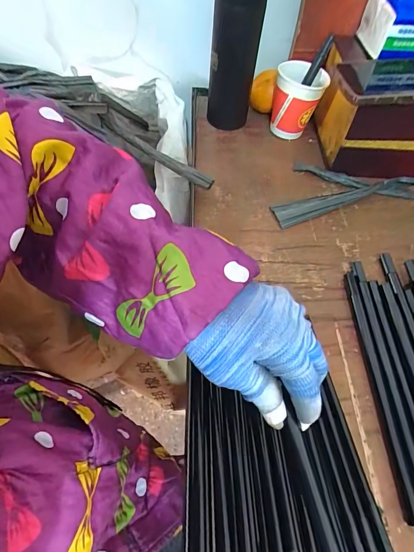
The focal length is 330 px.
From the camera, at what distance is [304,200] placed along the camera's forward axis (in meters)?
0.448

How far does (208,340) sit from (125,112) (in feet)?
1.538

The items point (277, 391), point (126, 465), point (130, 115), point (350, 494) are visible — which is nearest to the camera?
point (277, 391)

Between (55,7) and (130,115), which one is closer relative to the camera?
(130,115)

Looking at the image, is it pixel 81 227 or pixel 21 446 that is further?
pixel 21 446

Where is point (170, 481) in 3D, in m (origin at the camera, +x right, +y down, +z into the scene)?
(-0.043, 0.243, 0.394)

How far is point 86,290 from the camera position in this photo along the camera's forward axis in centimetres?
23.2

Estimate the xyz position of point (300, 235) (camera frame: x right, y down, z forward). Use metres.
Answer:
(0.118, -0.051, 0.420)

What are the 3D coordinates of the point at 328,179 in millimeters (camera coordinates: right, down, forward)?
(173, -137, 474)

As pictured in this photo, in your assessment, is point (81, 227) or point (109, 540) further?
point (109, 540)

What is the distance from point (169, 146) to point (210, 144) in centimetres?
6.4

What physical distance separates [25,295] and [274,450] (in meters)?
0.399

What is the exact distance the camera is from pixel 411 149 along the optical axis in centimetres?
44.5

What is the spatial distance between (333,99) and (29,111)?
0.425m

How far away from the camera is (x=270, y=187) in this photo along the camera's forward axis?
467mm

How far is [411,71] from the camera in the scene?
0.444 metres

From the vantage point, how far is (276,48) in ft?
2.124

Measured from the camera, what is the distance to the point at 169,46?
603 mm

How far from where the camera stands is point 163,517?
35.5cm

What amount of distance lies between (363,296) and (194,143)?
0.341 metres

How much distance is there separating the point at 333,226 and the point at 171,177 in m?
0.239

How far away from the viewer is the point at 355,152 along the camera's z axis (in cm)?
45.3

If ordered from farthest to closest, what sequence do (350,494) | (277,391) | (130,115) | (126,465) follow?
1. (130,115)
2. (126,465)
3. (350,494)
4. (277,391)
